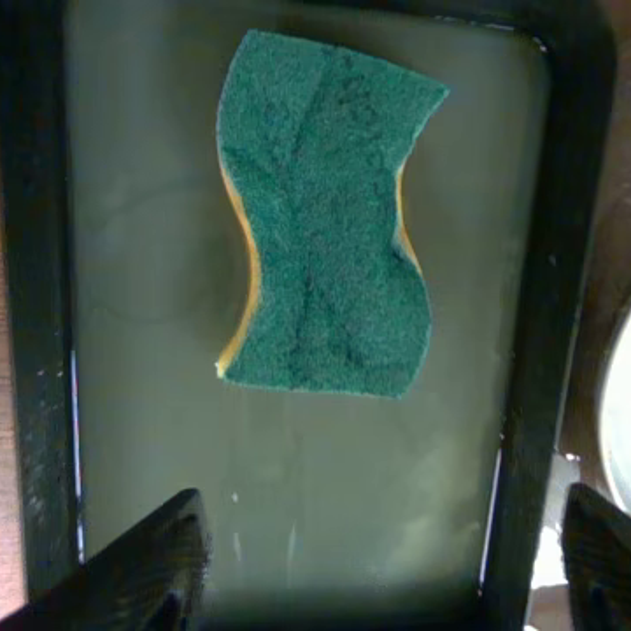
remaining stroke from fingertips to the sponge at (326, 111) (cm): 12.3
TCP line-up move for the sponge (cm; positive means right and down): -1.9, -5.1
